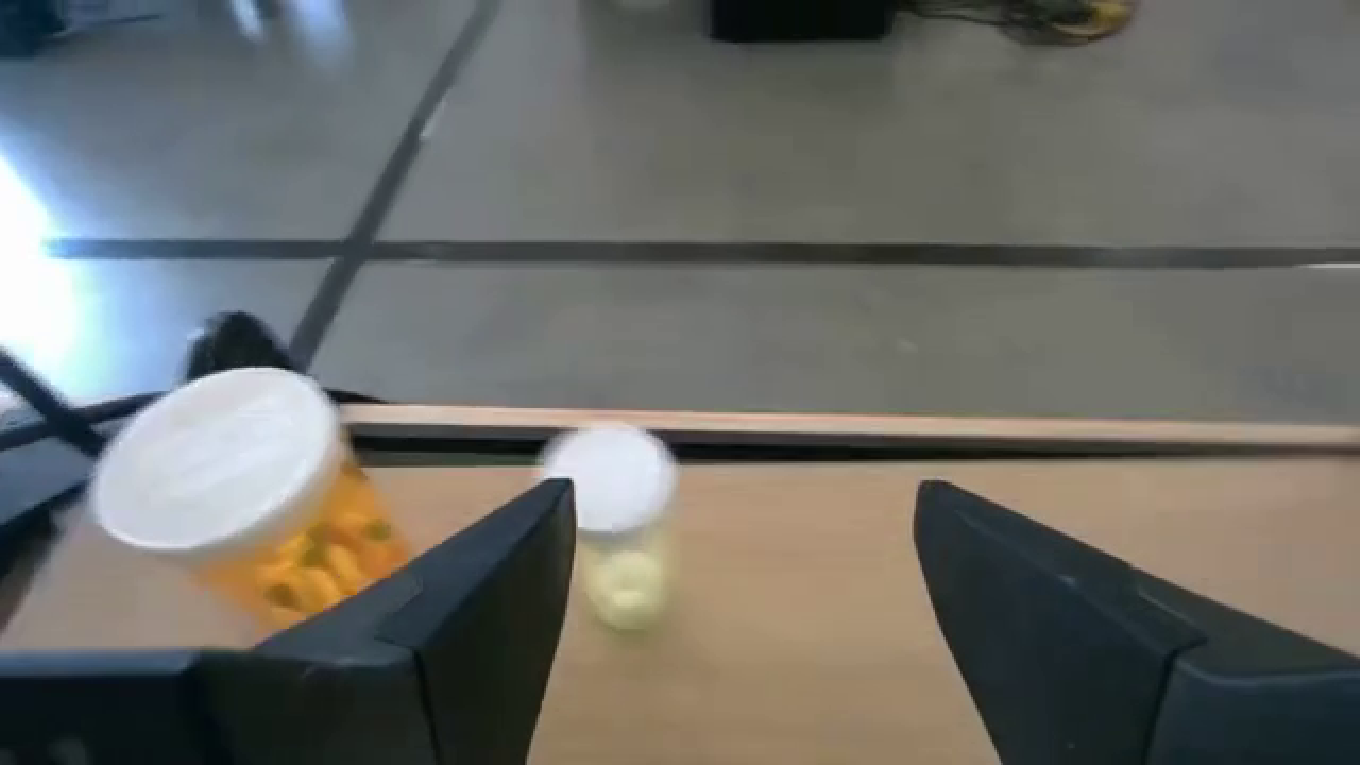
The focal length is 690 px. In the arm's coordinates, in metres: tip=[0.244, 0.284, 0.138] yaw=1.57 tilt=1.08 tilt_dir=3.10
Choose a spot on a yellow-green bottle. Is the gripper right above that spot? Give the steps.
Yellow-green bottle: at (613, 517)
Where the gripper would land: (706, 690)
Offset right in the picture ≈ -0.023 m
Offset up in the picture ≈ 0.014 m
Picture right, in the arm's axes = (cos(yaw), sin(yaw)) = (cos(1.57), sin(1.57)) = (0.001, 1.000)
Picture up, in the arm's axes = (-sin(yaw), cos(yaw)) = (-1.000, 0.001)
Move = offset right * picture right + offset up * picture up = -0.023 * (0.001, 1.000) + 0.014 * (-1.000, 0.001) = (-0.014, -0.023) m
New position = tip + move = (0.244, 0.284) + (-0.014, -0.023) = (0.230, 0.261) m
Length of the move = sqrt((-0.014)^2 + (-0.023)^2) = 0.027 m
Lined up (within 0.02 m)? 0.027 >= 0.02, so no
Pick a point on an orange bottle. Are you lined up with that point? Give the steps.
Orange bottle: at (251, 494)
Where the gripper would land: (706, 690)
Offset right in the picture ≈ -0.093 m
Offset up in the picture ≈ 0.014 m
Picture right, in the arm's axes = (cos(yaw), sin(yaw)) = (cos(1.57), sin(1.57)) = (0.001, 1.000)
Picture up, in the arm's axes = (-sin(yaw), cos(yaw)) = (-1.000, 0.001)
Move = offset right * picture right + offset up * picture up = -0.093 * (0.001, 1.000) + 0.014 * (-1.000, 0.001) = (-0.014, -0.093) m
New position = tip + move = (0.244, 0.284) + (-0.014, -0.093) = (0.230, 0.191) m
Length of the move = sqrt((-0.014)^2 + (-0.093)^2) = 0.094 m
Lined up (within 0.02 m)? 0.094 >= 0.02, so no
